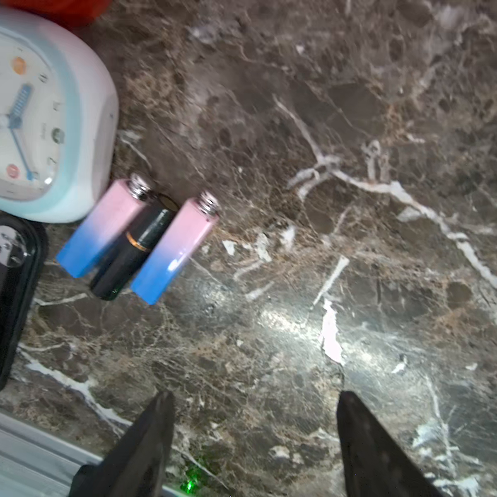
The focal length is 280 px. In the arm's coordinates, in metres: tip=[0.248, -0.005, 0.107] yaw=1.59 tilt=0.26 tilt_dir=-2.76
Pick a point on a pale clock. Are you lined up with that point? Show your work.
Pale clock: at (13, 116)
Going straight down, the gripper lands at: (270, 291)
Gap right in the picture ≈ -0.138 m
Gap up in the picture ≈ 0.102 m
Picture right, in the arm's axes = (cos(yaw), sin(yaw)) = (cos(1.59), sin(1.59)) = (-0.019, 1.000)
Picture up, in the arm's axes = (-sin(yaw), cos(yaw)) = (-1.000, -0.019)
Move = gap right × picture right + gap up × picture up = -0.138 × (-0.019, 1.000) + 0.102 × (-1.000, -0.019) = (-0.099, -0.140) m
New position = tip + move = (0.248, -0.005) + (-0.099, -0.140) = (0.149, -0.145) m
Length of the move = √((-0.099)² + (-0.140)²) = 0.171 m
Lined up (within 0.02 m)? 0.171 ≥ 0.02, so no
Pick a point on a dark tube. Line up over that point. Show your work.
Dark tube: at (133, 254)
Going straight down, the gripper lands at: (270, 291)
Gap right in the picture ≈ -0.085 m
Gap up in the picture ≈ 0.028 m
Picture right, in the arm's axes = (cos(yaw), sin(yaw)) = (cos(1.59), sin(1.59)) = (-0.019, 1.000)
Picture up, in the arm's axes = (-sin(yaw), cos(yaw)) = (-1.000, -0.019)
Move = gap right × picture right + gap up × picture up = -0.085 × (-0.019, 1.000) + 0.028 × (-1.000, -0.019) = (-0.026, -0.086) m
New position = tip + move = (0.248, -0.005) + (-0.026, -0.086) = (0.222, -0.091) m
Length of the move = √((-0.026)² + (-0.086)²) = 0.090 m
Lined up before the move (within 0.02 m)? 0.090 ≥ 0.02, so no
